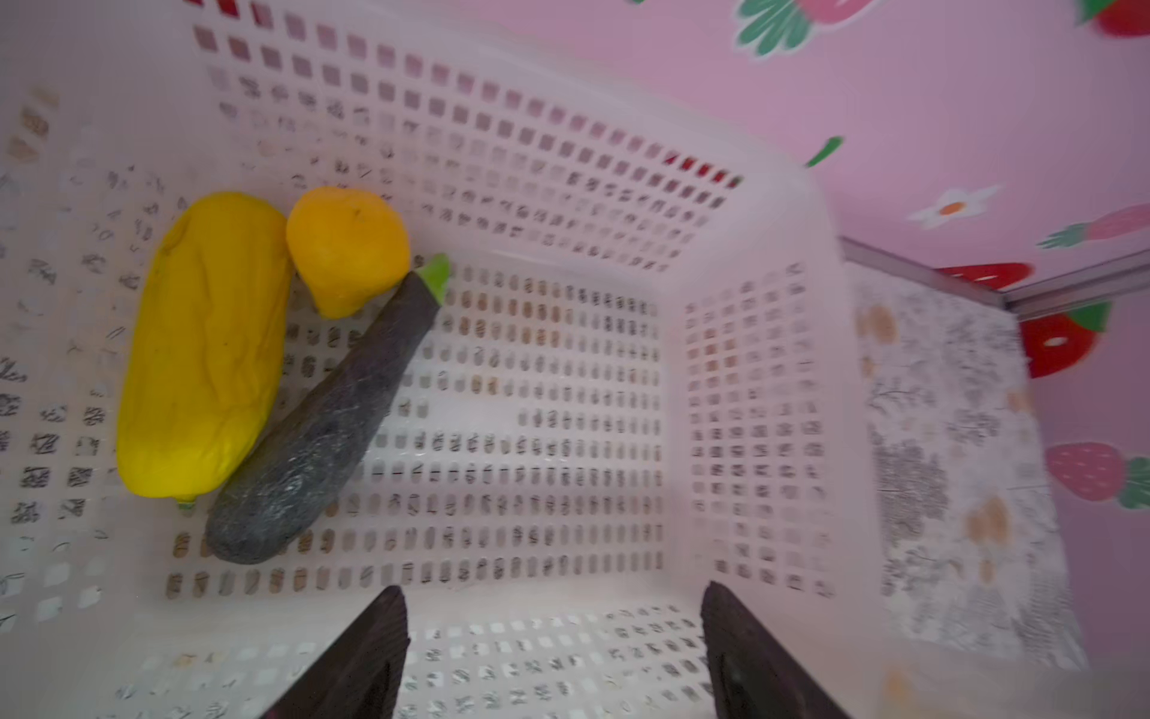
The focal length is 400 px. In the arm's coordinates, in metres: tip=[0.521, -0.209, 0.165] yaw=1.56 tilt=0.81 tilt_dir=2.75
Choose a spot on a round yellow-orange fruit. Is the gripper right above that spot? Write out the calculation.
Round yellow-orange fruit: at (349, 245)
Going straight down, the gripper lands at: (461, 546)
Gap right in the image ≈ -0.065 m
Gap up in the image ≈ 0.128 m
Image right, in the arm's axes = (cos(yaw), sin(yaw)) = (cos(1.56), sin(1.56)) = (0.011, 1.000)
Image up, in the arm's axes = (-sin(yaw), cos(yaw)) = (-1.000, 0.011)
Move = gap right × image right + gap up × image up = -0.065 × (0.011, 1.000) + 0.128 × (-1.000, 0.011) = (-0.129, -0.064) m
Target = tip + move = (0.521, -0.209) + (-0.129, -0.064) = (0.392, -0.273) m
Length of the move = √((-0.129)² + (-0.064)²) = 0.144 m
Lined up (within 0.02 m)? 0.144 ≥ 0.02, so no
